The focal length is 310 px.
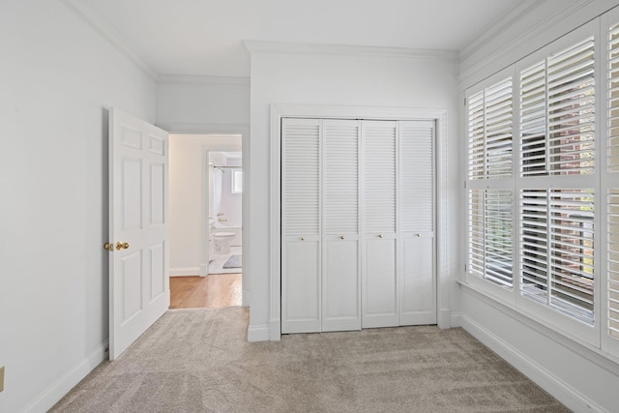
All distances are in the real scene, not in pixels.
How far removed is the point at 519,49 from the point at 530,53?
0.41ft

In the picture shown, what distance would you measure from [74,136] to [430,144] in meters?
2.98

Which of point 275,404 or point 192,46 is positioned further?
point 192,46

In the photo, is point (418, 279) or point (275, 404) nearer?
point (275, 404)

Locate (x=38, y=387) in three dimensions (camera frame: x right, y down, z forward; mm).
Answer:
(-1605, 1070, 1841)

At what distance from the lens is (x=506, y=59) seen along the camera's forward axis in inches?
95.4

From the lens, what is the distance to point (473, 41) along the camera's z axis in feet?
9.10

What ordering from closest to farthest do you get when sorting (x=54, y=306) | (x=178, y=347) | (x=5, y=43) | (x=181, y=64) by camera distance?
1. (x=5, y=43)
2. (x=54, y=306)
3. (x=178, y=347)
4. (x=181, y=64)

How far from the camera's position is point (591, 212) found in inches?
70.1

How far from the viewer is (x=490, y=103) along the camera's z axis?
8.52 ft

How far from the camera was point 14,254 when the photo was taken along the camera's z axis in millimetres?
1679

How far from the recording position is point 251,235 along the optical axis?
9.23 feet

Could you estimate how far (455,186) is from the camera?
3.05 meters

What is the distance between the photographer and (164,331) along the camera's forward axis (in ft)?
9.93

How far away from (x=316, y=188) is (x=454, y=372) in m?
1.82

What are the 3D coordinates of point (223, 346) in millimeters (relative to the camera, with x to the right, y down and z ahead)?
(-743, 1217, 2701)

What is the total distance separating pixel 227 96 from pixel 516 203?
3175mm

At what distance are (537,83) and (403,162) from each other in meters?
1.18

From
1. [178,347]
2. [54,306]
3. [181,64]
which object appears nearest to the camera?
[54,306]

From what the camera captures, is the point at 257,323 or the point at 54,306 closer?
the point at 54,306

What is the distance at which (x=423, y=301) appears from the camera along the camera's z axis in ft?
10.1

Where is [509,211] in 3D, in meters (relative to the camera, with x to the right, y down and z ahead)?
(1.55, 0.04, 2.42)

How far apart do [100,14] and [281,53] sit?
1.43 meters
